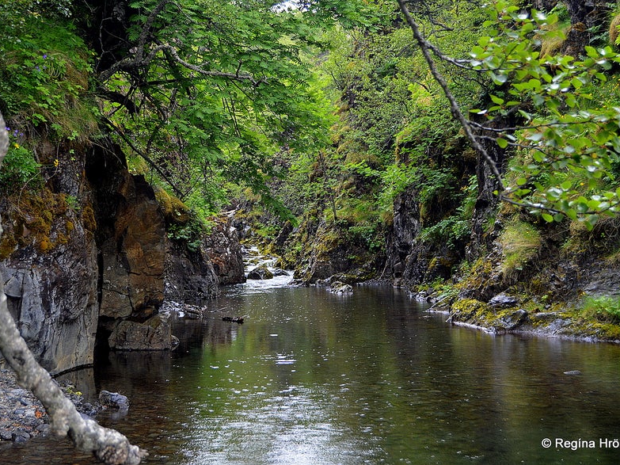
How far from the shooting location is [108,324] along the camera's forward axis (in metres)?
14.7

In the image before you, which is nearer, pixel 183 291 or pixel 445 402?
pixel 445 402

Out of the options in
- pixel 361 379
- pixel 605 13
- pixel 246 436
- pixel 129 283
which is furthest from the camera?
pixel 605 13

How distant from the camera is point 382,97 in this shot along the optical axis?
1496 inches

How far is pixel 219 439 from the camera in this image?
7.85 m

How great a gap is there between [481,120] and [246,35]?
48.9 ft

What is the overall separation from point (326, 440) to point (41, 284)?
6.52 m

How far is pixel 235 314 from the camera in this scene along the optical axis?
22227 millimetres

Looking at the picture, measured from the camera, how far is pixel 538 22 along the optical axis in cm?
328

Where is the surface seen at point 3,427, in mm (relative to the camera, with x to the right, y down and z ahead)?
(-4394, 2793, 7691)

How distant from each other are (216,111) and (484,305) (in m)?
11.0

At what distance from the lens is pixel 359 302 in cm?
2544

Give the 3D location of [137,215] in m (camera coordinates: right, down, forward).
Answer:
(-4.75, -0.46, 14.82)

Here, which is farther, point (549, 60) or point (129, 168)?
point (129, 168)

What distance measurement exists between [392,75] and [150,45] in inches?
1122

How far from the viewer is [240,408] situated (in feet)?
30.6

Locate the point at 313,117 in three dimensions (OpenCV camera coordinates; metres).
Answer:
(0.10, -2.86, 13.51)

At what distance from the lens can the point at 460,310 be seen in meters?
18.6

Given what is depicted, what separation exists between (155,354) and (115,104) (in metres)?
6.86

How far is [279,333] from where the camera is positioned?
17188 mm

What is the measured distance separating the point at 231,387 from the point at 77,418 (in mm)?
8490

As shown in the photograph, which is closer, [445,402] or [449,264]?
[445,402]

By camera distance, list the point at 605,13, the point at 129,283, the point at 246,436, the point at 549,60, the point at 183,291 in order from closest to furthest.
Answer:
the point at 549,60 → the point at 246,436 → the point at 129,283 → the point at 605,13 → the point at 183,291
